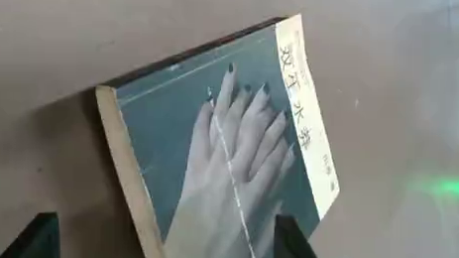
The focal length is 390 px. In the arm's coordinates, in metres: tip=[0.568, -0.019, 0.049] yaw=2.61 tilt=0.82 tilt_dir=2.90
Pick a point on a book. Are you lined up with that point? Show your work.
Book: pixel (214, 130)
Where the gripper would land if lowered vertically: (133, 212)
Offset right in the image ≈ 0.056 m
Offset up in the image ≈ 0.037 m
Image right, in the arm's axes = (cos(yaw), sin(yaw)) = (cos(2.61), sin(2.61)) = (-0.862, 0.507)
Image up, in the arm's axes = (-sin(yaw), cos(yaw)) = (-0.507, -0.862)
Move = offset right × image right + offset up × image up = 0.056 × (-0.862, 0.507) + 0.037 × (-0.507, -0.862) = (-0.067, -0.004) m
New position = tip + move = (0.568, -0.019) + (-0.067, -0.004) = (0.501, -0.023) m
Distance to move = √((-0.067)² + (-0.004)²) = 0.067 m
Lined up (within 0.02 m)? 0.067 ≥ 0.02, so no
